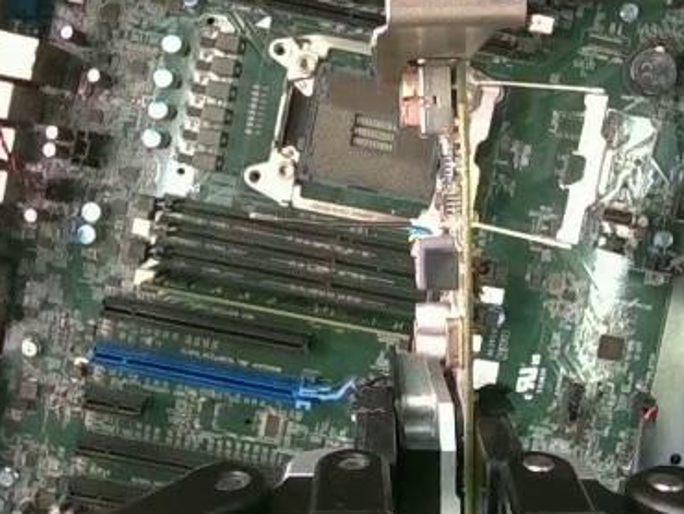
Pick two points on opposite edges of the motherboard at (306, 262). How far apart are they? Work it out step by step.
Actual span ≈ 28.1 cm
Edges: (19, 214), (663, 322)
Span in pixels = sqrt((663 - 19)^2 + (322 - 214)^2) = 653 px
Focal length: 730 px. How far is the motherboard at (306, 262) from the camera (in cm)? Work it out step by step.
Distance from the camera = focal length * actual span / span in pixels = 730 * 28.1 / 653 = 31.4 cm
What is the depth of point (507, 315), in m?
0.320
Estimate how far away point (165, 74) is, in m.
0.311
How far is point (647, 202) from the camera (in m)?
0.320
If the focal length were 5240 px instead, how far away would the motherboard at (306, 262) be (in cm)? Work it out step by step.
Distance from the camera = focal length * actual span / span in pixels = 5240 * 28.1 / 653 = 225.5 cm
